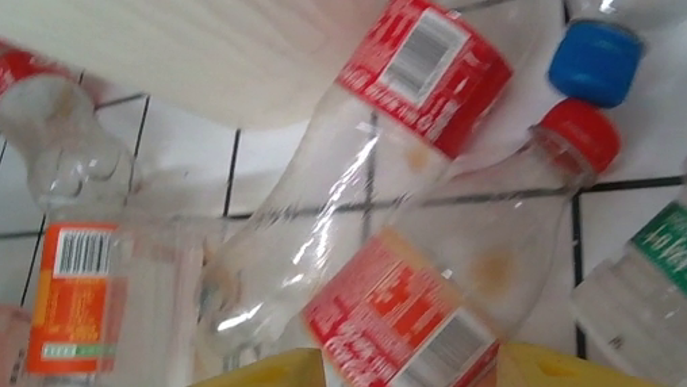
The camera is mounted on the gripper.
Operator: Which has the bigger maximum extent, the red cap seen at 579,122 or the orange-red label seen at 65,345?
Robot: orange-red label
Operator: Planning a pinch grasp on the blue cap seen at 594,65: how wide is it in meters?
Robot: 0.028
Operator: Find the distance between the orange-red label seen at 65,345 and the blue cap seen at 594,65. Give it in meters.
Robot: 0.276
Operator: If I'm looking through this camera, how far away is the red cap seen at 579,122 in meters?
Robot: 0.193
